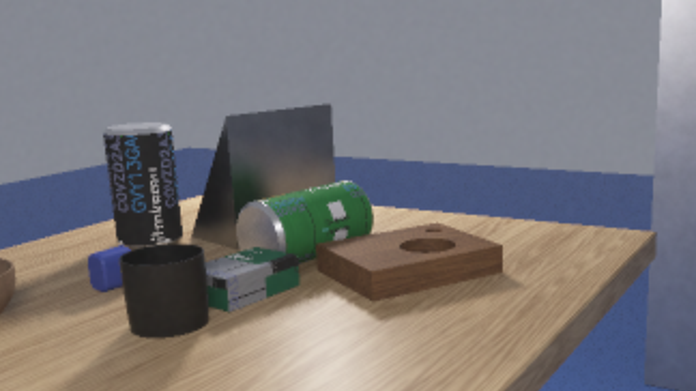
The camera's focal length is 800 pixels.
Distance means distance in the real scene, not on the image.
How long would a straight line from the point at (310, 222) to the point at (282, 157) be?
5.4 inches

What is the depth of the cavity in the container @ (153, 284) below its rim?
1.9 inches

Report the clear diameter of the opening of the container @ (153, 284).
2.3 inches

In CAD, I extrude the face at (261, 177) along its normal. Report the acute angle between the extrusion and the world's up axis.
90 degrees

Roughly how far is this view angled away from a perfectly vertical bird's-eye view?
78 degrees

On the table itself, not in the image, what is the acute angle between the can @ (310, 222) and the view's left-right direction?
46 degrees

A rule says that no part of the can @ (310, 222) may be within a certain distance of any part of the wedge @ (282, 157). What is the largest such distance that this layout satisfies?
1.8 inches

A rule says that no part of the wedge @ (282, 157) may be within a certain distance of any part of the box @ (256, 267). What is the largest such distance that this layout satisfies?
4.0 inches

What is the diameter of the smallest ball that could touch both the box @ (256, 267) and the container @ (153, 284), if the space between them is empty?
0.4 inches

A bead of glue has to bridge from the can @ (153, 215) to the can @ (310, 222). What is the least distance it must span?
4.8 inches

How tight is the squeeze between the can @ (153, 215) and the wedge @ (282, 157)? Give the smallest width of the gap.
0.3 inches

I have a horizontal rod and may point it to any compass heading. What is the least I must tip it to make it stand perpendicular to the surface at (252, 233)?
0 degrees

